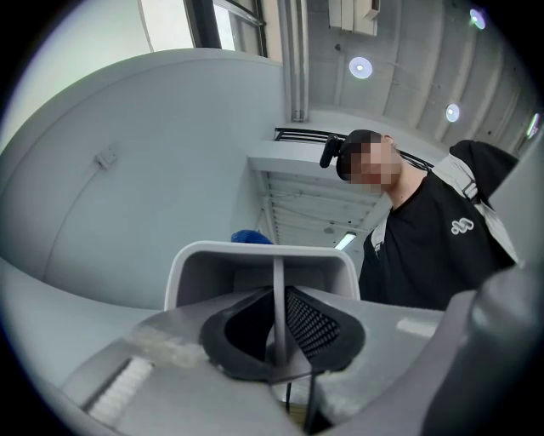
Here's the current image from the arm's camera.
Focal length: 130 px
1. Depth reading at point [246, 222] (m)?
1.73
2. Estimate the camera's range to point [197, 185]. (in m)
0.82
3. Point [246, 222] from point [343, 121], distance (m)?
3.08
